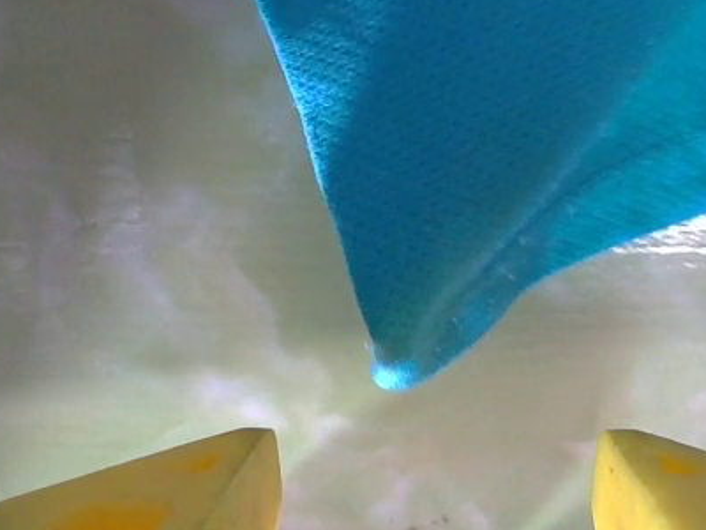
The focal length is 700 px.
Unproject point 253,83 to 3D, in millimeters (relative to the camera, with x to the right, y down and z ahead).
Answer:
(-13, -25, 94)

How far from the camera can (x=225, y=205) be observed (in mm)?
102

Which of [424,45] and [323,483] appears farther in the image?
[323,483]

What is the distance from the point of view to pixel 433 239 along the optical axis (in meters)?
0.093

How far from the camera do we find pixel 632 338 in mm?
117

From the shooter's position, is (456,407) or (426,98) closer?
(426,98)

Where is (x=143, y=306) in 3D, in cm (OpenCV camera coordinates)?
(-3.1, 0.6, 10.9)

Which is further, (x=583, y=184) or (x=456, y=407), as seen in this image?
(x=456, y=407)

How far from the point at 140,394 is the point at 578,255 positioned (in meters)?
0.073

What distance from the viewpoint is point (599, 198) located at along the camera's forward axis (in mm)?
102

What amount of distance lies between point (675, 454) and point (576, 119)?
0.147 feet

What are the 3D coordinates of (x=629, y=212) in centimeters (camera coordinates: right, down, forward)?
(4.3, -0.8, 10.3)

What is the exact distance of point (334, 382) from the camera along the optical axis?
117mm

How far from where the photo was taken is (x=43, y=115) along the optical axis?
0.094 metres

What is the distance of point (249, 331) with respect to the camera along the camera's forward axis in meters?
0.112

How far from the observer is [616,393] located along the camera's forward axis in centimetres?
12.3

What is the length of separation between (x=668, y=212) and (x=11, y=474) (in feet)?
0.373

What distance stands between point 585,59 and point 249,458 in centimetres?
6.6

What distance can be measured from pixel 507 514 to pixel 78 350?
8.2 cm

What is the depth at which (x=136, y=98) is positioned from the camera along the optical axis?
94mm

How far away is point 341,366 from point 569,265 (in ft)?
0.132
